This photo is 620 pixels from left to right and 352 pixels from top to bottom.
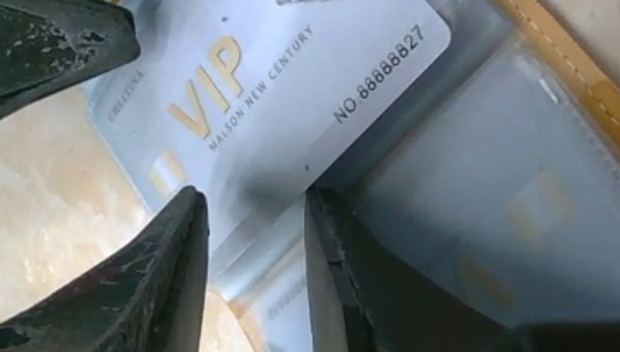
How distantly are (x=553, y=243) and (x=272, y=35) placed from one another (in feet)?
0.218

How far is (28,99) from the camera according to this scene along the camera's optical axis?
156 mm

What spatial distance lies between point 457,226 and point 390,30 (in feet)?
0.126

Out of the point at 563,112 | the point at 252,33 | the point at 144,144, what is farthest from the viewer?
the point at 144,144

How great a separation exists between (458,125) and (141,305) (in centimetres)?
6.9

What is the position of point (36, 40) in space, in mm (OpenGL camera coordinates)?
(-58, 29, -146)

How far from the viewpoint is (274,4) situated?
5.58 inches

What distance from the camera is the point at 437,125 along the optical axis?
0.437 ft

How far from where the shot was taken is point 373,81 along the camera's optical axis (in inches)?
5.17

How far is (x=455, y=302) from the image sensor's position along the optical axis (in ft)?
0.294

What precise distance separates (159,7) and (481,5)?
0.078 meters

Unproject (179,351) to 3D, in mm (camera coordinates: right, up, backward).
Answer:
(-19, -24, -102)

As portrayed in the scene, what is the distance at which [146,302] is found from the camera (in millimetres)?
89

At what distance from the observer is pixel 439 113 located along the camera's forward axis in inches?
5.22

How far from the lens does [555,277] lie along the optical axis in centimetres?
12.5

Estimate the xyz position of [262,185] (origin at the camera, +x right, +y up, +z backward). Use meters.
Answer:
(-0.010, -0.002, -0.153)

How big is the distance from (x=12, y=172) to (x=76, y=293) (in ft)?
0.547

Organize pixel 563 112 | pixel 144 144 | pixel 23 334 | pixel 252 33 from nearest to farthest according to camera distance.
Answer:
pixel 23 334 → pixel 563 112 → pixel 252 33 → pixel 144 144

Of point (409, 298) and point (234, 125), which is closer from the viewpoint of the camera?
point (409, 298)

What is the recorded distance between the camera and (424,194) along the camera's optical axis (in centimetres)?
13.7

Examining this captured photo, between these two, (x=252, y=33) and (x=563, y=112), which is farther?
(x=252, y=33)

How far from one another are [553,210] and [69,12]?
10.2cm

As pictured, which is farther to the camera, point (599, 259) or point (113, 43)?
point (113, 43)
